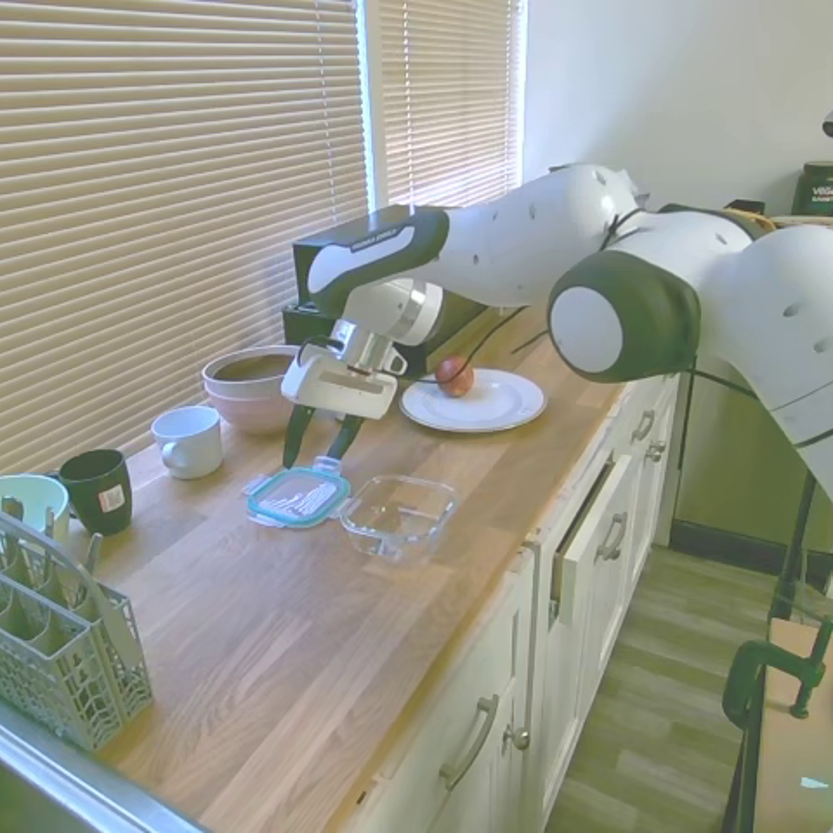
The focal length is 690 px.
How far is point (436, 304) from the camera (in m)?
0.86
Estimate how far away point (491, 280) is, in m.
0.67
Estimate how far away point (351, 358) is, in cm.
94.7
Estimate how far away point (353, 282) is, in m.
0.78
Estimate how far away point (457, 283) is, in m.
0.70
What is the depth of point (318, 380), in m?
0.94
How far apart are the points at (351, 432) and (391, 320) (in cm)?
24.4
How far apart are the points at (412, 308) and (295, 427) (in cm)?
24.9
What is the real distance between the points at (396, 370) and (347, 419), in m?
0.10
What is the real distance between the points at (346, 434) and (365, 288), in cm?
30.7
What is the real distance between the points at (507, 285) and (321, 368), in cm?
34.4
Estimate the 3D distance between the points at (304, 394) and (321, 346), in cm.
7.1
